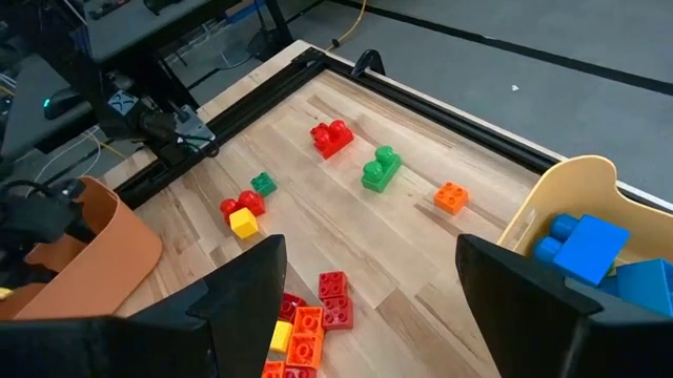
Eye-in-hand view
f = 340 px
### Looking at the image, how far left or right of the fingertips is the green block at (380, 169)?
Should be 4.1 cm right.

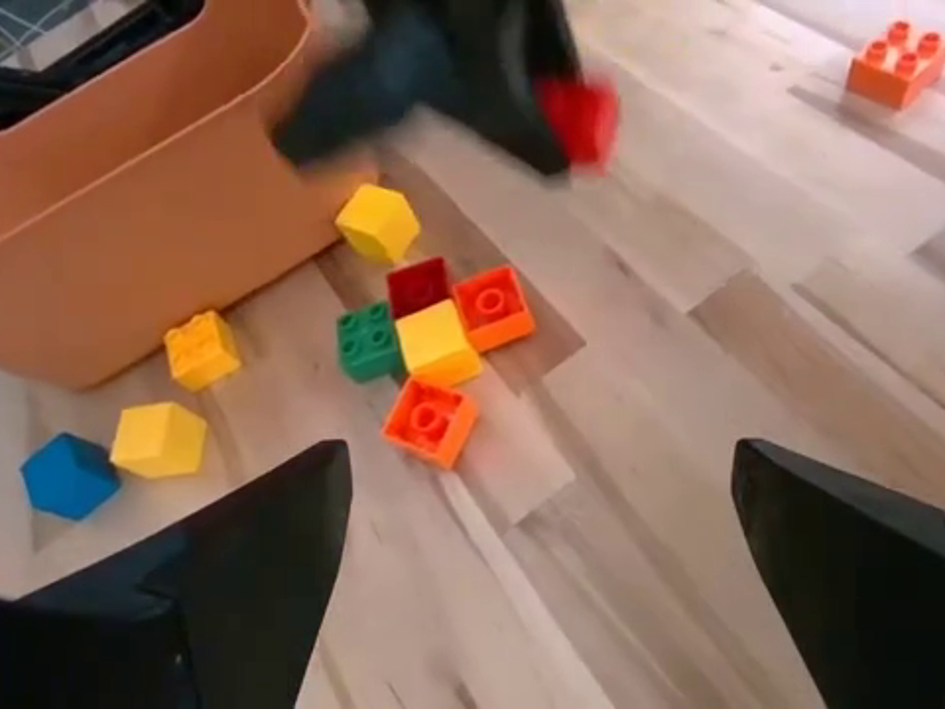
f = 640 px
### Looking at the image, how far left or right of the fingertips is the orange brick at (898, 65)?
Should be 19.0 cm right.

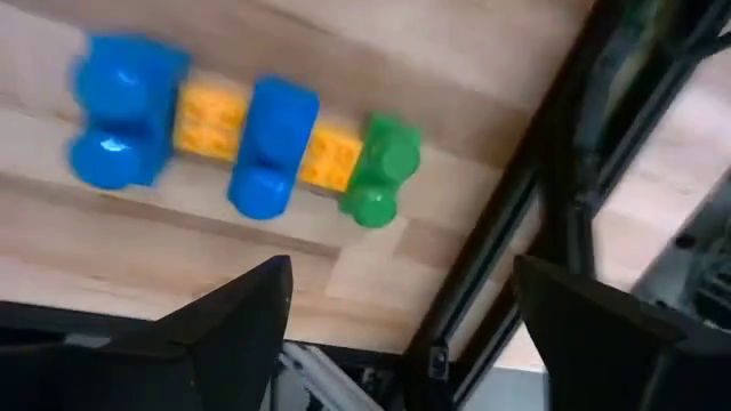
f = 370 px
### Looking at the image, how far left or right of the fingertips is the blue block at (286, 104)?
Should be 4.9 cm left.

